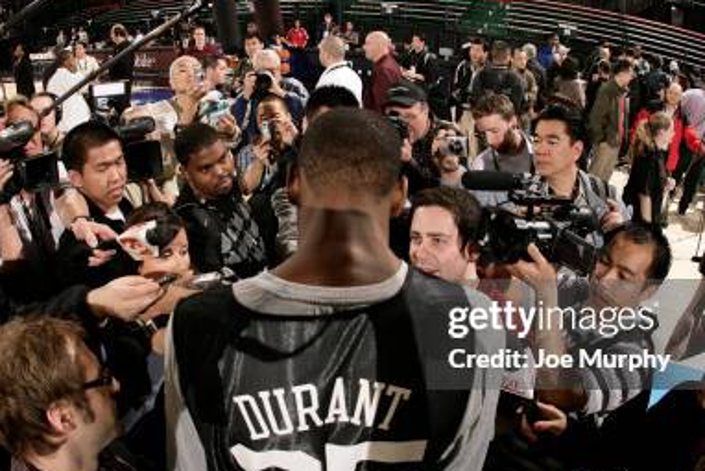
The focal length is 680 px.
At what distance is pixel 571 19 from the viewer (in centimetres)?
1622

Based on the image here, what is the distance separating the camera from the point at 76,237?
2727mm

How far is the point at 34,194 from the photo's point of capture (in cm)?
295

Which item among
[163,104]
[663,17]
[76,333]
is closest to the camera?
[76,333]

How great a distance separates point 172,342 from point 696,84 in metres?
9.95

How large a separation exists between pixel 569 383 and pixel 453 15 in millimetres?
15909

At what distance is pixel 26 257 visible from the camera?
2.80m

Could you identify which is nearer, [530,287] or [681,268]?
[530,287]

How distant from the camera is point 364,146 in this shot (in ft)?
4.58

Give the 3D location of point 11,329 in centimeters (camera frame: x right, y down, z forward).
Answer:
(-80, 22, 158)

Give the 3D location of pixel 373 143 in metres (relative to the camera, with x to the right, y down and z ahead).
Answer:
(0.04, -0.19, 1.40)

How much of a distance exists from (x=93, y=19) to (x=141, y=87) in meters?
13.4

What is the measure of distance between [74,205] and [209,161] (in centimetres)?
62

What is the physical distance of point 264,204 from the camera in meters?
3.40

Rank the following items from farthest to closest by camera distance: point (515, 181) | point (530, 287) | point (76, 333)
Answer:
1. point (515, 181)
2. point (530, 287)
3. point (76, 333)

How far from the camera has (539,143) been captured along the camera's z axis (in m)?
3.42

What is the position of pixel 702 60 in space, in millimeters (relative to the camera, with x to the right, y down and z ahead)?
(7486, -3768, 14861)

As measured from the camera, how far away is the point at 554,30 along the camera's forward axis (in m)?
15.7

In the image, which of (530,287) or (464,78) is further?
(464,78)

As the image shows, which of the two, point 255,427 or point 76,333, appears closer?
point 255,427

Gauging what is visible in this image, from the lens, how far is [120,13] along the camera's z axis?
21541mm

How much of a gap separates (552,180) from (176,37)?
11.9 metres

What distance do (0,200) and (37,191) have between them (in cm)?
29
